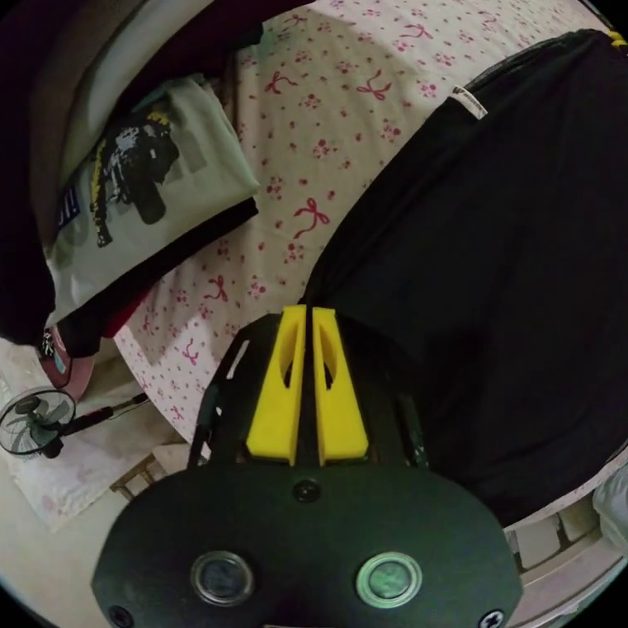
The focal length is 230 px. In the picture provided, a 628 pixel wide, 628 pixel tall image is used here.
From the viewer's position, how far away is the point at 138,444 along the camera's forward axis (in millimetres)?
1145

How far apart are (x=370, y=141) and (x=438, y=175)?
0.062 metres

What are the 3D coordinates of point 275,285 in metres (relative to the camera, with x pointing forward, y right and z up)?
(0.216, -0.037, 0.027)

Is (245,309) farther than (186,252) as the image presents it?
Yes

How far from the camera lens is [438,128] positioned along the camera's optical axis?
0.134 m

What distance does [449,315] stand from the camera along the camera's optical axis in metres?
0.182

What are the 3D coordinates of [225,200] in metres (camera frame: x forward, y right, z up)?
(0.145, -0.062, 0.079)

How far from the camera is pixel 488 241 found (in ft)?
0.485

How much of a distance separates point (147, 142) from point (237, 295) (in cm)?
16.5

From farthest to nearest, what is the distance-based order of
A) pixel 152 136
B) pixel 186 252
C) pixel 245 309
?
pixel 245 309 → pixel 186 252 → pixel 152 136

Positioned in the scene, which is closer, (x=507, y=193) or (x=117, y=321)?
(x=507, y=193)

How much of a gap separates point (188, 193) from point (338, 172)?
12.0 centimetres

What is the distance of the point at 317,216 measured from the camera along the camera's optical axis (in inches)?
7.43

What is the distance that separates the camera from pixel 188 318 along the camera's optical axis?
26.3cm

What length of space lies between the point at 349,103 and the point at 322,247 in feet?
0.451

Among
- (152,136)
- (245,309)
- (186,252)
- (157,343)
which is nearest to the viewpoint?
(152,136)

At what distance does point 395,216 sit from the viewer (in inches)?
6.75

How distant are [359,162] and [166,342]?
1.052 ft

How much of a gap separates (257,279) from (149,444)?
171.4cm

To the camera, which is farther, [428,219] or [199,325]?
[199,325]

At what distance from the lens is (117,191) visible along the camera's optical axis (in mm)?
123

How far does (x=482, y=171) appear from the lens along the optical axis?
0.442 feet

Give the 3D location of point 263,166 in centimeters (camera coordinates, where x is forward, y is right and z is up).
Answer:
(19.1, -4.7, 13.9)
